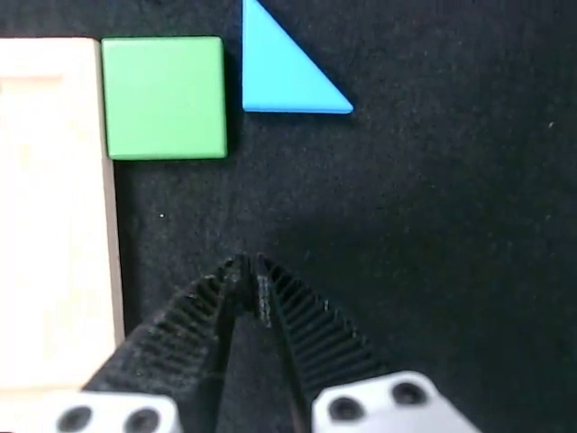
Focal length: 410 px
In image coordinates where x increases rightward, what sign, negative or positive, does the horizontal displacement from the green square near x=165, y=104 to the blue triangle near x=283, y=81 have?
Positive
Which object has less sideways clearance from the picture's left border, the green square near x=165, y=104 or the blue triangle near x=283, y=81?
The green square
